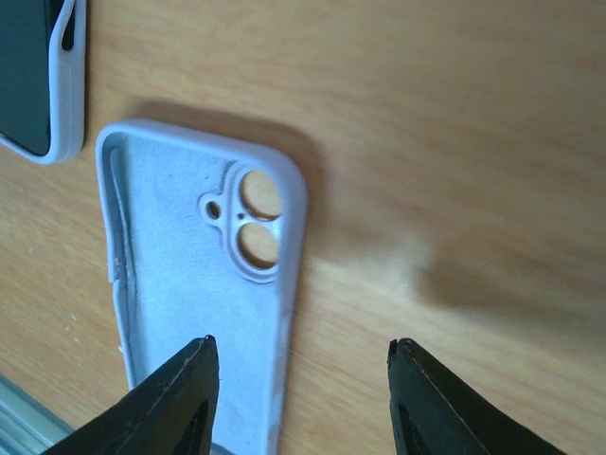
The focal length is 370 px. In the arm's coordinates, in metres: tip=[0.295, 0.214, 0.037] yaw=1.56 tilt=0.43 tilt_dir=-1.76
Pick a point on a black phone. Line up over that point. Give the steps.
Black phone: at (28, 21)
Spot straight below the gripper: (339, 301)
Error right in the image ≈ -0.098 m
Error up in the image ≈ 0.083 m
Image right, in the arm's axes = (cos(yaw), sin(yaw)) = (cos(1.56), sin(1.56)) = (0.011, 1.000)
Image up, in the arm's axes = (-sin(yaw), cos(yaw)) = (-1.000, 0.011)
Move = error right × image right + error up × image up = -0.098 × (0.011, 1.000) + 0.083 × (-1.000, 0.011) = (-0.084, -0.097) m
New position = tip + move = (0.295, 0.214) + (-0.084, -0.097) = (0.211, 0.117) m
Length of the move = √((-0.084)² + (-0.097)²) = 0.128 m
Lined up before the move (within 0.02 m)? 0.128 ≥ 0.02, so no
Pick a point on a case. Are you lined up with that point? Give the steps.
Case: at (186, 284)
Spot straight below the gripper: (339, 301)
Error right in the image ≈ -0.060 m
Error up in the image ≈ -0.007 m (as if seen from straight overhead; perspective puts the point's pixel above the landing spot)
Image right, in the arm's axes = (cos(yaw), sin(yaw)) = (cos(1.56), sin(1.56)) = (0.011, 1.000)
Image up, in the arm's axes = (-sin(yaw), cos(yaw)) = (-1.000, 0.011)
Move = error right × image right + error up × image up = -0.060 × (0.011, 1.000) + (-0.007) × (-1.000, 0.011) = (0.006, -0.060) m
New position = tip + move = (0.295, 0.214) + (0.006, -0.060) = (0.301, 0.154) m
Length of the move = √(0.006² + (-0.060)²) = 0.060 m
Lined up (within 0.02 m)? 0.060 ≥ 0.02, so no
